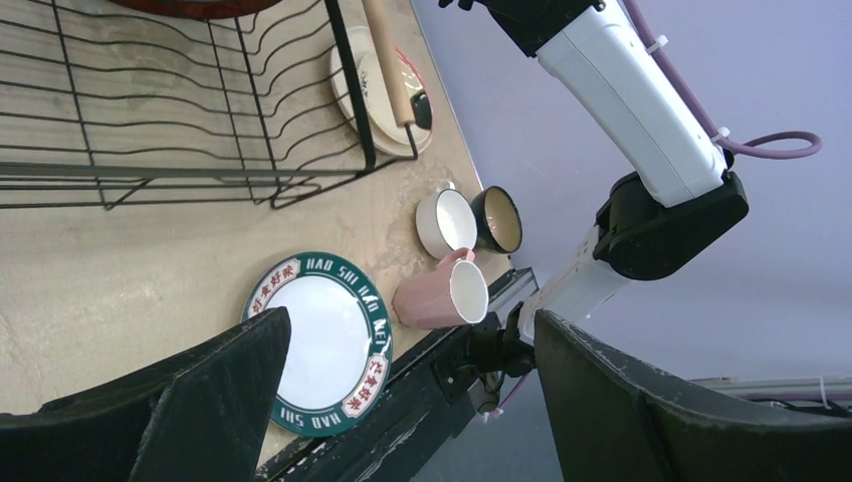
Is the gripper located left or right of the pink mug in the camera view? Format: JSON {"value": "left"}
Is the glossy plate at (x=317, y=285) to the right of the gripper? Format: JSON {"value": false}
